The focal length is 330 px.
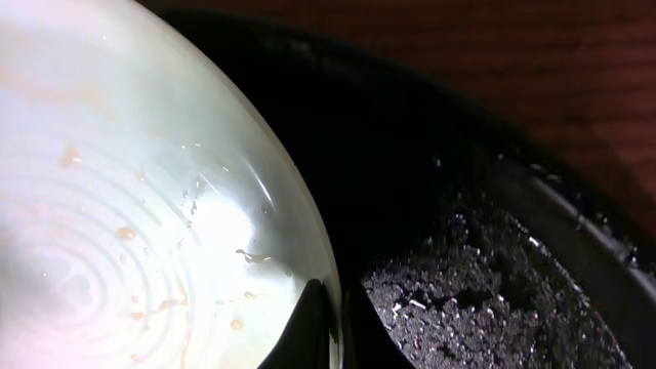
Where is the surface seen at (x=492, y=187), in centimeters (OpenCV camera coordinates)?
(4.6, 0.1, 9.1)

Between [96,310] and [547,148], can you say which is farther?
[96,310]

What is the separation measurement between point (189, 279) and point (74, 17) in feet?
0.27

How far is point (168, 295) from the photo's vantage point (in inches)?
4.40

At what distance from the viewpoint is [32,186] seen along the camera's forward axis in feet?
0.35

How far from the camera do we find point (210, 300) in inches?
4.29

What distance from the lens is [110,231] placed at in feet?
0.35

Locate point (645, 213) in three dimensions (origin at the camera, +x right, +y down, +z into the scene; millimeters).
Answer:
(86, 8, 89)

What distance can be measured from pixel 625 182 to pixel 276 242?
0.320 ft

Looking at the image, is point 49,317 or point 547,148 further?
point 49,317

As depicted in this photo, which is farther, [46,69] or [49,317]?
[49,317]

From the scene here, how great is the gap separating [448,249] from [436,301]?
0.058 ft

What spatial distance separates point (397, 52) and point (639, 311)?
0.321 feet

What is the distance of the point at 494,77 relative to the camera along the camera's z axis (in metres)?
0.09

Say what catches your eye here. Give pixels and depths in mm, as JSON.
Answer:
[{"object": "plate", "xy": [123, 204], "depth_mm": 104}]

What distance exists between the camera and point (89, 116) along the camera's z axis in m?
0.10

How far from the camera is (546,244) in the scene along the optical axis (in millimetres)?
92

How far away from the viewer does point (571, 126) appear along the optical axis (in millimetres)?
87
